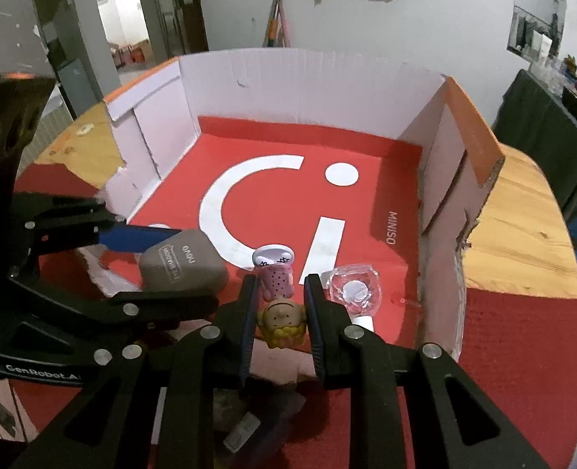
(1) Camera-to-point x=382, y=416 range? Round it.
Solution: 5 cm
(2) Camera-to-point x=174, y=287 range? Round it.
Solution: 12 cm
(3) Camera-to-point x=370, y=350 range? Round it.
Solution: 7 cm
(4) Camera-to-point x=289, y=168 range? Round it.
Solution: 25 cm
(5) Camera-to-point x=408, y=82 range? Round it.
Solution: 18 cm
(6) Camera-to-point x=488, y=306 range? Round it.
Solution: 16 cm
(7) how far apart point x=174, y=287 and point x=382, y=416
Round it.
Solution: 11 cm
